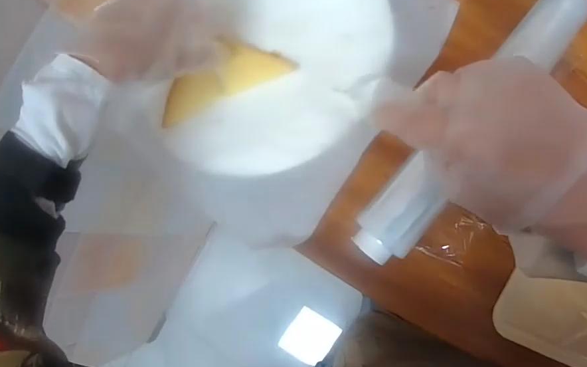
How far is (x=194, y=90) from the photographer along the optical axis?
38.9 centimetres

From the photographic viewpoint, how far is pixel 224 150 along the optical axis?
14.53 inches

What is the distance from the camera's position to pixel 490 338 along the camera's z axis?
32.3 centimetres

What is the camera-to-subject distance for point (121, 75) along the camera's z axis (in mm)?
241

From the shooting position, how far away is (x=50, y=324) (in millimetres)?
617

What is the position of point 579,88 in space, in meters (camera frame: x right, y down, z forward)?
(0.271, -0.091, 0.314)

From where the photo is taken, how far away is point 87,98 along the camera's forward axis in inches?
8.80

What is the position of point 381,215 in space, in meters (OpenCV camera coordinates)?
(0.069, 0.025, 0.317)

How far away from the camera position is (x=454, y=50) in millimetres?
363

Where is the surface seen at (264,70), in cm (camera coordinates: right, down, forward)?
(-2.9, -10.5, 37.4)

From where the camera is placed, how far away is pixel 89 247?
0.653 metres

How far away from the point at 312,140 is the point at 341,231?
85mm

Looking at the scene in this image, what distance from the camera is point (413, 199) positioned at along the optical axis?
0.311m
